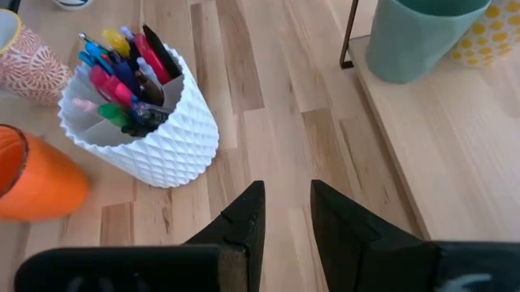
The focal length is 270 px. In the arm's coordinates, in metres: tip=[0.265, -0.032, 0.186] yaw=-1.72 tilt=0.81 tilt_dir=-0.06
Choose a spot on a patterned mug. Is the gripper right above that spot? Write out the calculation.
Patterned mug: pixel (35, 75)
Spot straight below the gripper: (292, 241)
Gap right in the image ≈ -0.317 m
Gap up in the image ≈ 0.194 m
Image right, in the arm's axes = (cos(yaw), sin(yaw)) = (cos(-1.72), sin(-1.72)) = (-0.149, -0.989)
Image up, in the arm's axes = (-sin(yaw), cos(yaw)) = (0.989, -0.149)
Move = gap right × image right + gap up × image up = -0.317 × (-0.149, -0.989) + 0.194 × (0.989, -0.149) = (0.239, 0.285) m
New position = tip + move = (0.265, -0.032) + (0.239, 0.285) = (0.504, 0.253) m
Length of the move = √(0.239² + 0.285²) = 0.372 m
Lined up (within 0.02 m)? 0.372 ≥ 0.02, so no
